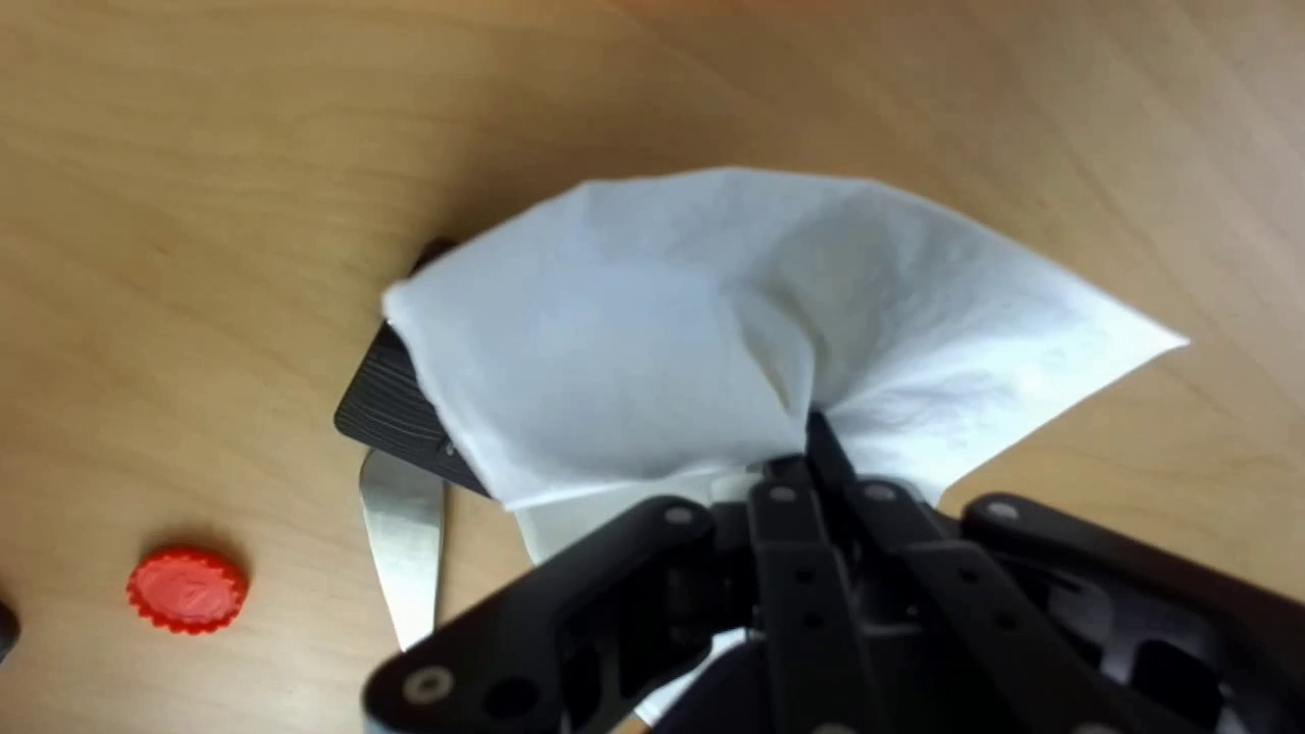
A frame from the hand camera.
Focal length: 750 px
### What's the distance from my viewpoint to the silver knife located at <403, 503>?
22.6 cm

